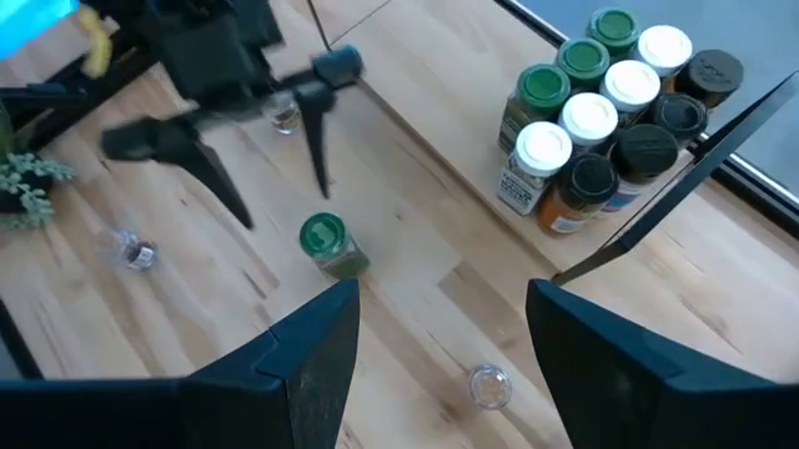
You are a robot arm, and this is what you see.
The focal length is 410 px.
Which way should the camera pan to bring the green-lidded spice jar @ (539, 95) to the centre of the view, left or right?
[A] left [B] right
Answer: [B] right
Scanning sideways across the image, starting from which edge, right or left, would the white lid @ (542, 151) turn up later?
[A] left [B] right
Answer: [A] left
